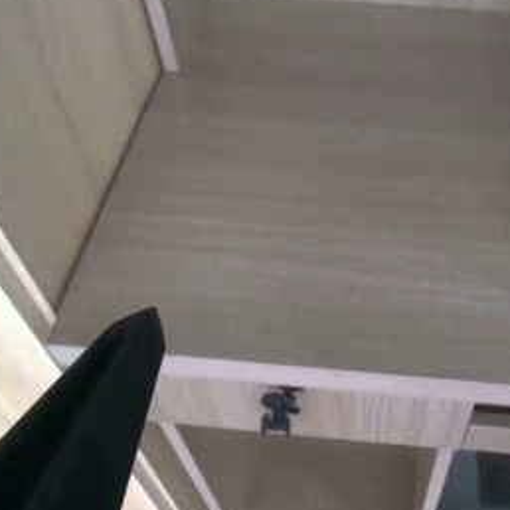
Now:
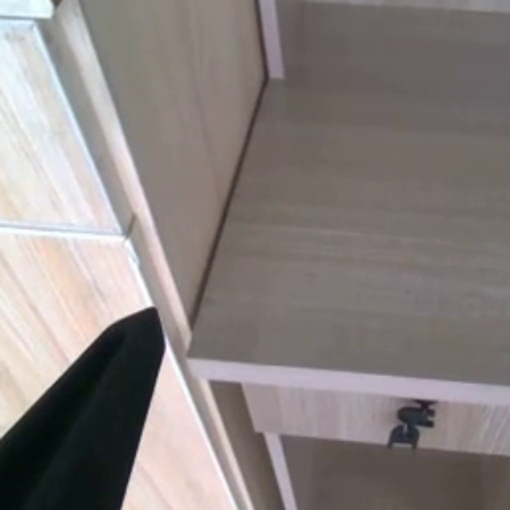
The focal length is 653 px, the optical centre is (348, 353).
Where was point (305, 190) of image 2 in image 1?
[185, 181]
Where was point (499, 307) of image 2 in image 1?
[361, 294]
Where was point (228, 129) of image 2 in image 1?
[104, 120]
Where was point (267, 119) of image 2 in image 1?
[157, 111]
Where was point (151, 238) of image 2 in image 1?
out of view
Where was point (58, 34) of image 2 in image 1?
out of view
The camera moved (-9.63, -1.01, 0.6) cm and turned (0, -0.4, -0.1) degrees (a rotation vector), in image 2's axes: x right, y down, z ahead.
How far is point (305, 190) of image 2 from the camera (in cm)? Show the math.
Same point in image 1: (185, 181)
Lens distortion: small
With the camera's turn undone = (185, 181) rotated by (0, 0.4, 0.1) degrees = (190, 181)
Parallax in x = 190 - 305 = -115 px
Pixels from centre = 190 - 348 = -158 px
Depth = (focal length * move right - pixels from centre * move ahead) / parallax = (653 * (-9.63) - (-158) * 0.6) / (-115) = (-6288.39 - (-94.8)) / (-115) = -6193.59 / (-115) = 53.9 cm
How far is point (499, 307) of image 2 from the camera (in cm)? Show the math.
Same point in image 1: (361, 294)
Lens distortion: small
With the camera's turn undone = (361, 294) rotated by (0, 0.4, 0.1) degrees = (366, 294)
Parallax in x = 366 - 499 = -133 px
Pixels from centre = 366 - 348 = 18 px
Depth = (focal length * move right - pixels from centre * move ahead) / parallax = (653 * (-9.63) - 18 * 0.6) / (-133) = (-6288.39 - 10.8) / (-133) = -6299.19 / (-133) = 47.4 cm
